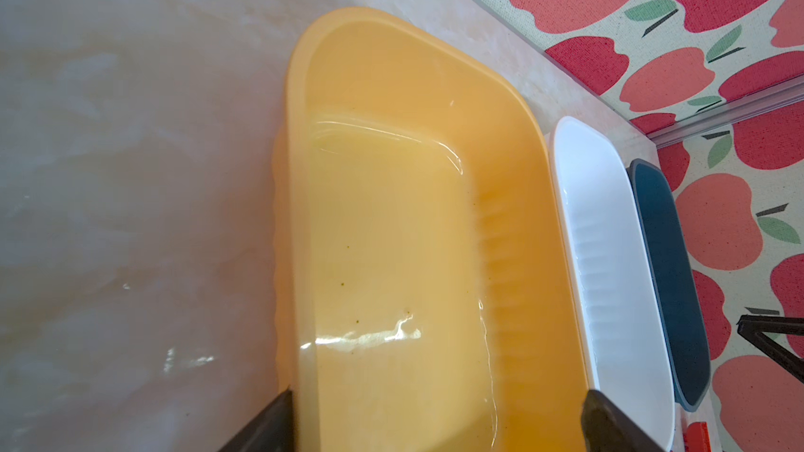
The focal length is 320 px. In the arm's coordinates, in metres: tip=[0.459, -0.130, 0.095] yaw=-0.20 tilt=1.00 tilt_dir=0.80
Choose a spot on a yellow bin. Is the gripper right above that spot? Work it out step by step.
Yellow bin: at (430, 362)
Where the gripper would land: (330, 381)
Gap right in the image ≈ 0.061 m
Gap up in the image ≈ 0.004 m
Image right, in the arm's axes = (cos(yaw), sin(yaw)) = (cos(-0.20), sin(-0.20)) = (0.980, -0.199)
Image up, in the arm's axes = (-sin(yaw), cos(yaw)) = (0.199, 0.980)
Move = gap right * image right + gap up * image up = 0.061 * (0.980, -0.199) + 0.004 * (0.199, 0.980) = (0.061, -0.008) m
Target = tip + move = (0.459, -0.130) + (0.061, -0.008) = (0.520, -0.138) m
Length of the move = sqrt(0.061^2 + (-0.008)^2) = 0.062 m
Lined up (within 0.02 m)? 0.062 >= 0.02, so no
